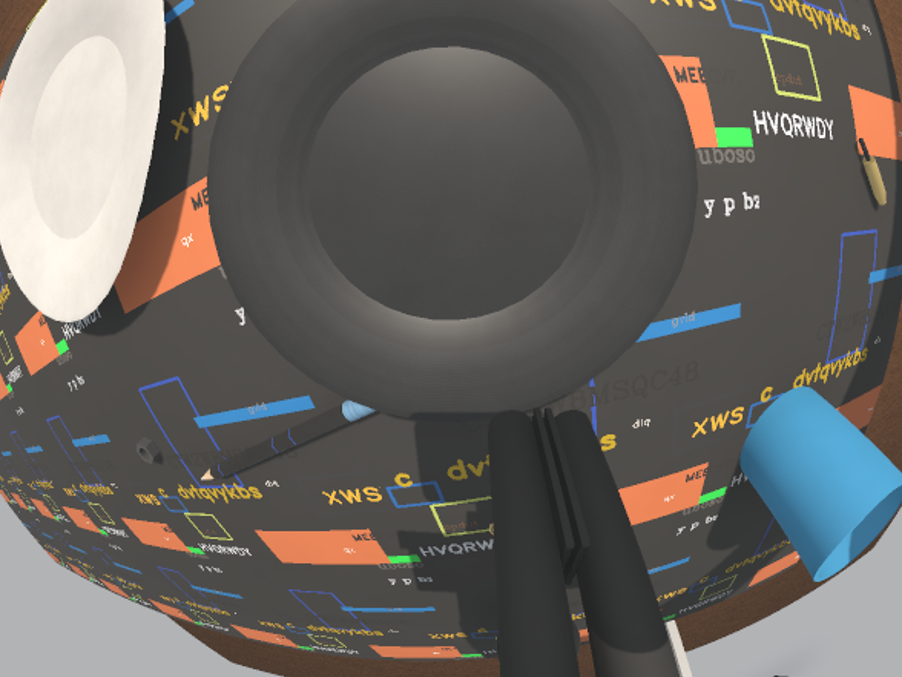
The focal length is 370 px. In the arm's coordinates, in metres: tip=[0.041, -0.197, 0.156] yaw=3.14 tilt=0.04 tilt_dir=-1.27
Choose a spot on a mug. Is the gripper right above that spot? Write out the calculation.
Mug: at (821, 479)
Where the gripper would land: (507, 312)
Error right in the image ≈ 0.161 m
Error up in the image ≈ -0.057 m
Image right, in the arm's axes = (cos(yaw), sin(yaw)) = (cos(3.14), sin(3.14)) = (-1.000, 0.002)
Image up, in the arm's axes = (-sin(yaw), cos(yaw)) = (-0.002, -1.000)
Move = error right * image right + error up * image up = 0.161 * (-1.000, 0.002) + (-0.057) * (-0.002, -1.000) = (-0.161, 0.057) m
Goal = tip + move = (0.041, -0.197) + (-0.161, 0.057) = (-0.120, -0.140) m
Distance to move = sqrt((-0.161)^2 + 0.057^2) = 0.171 m
Lined up (within 0.02 m)? 0.171 >= 0.02, so no
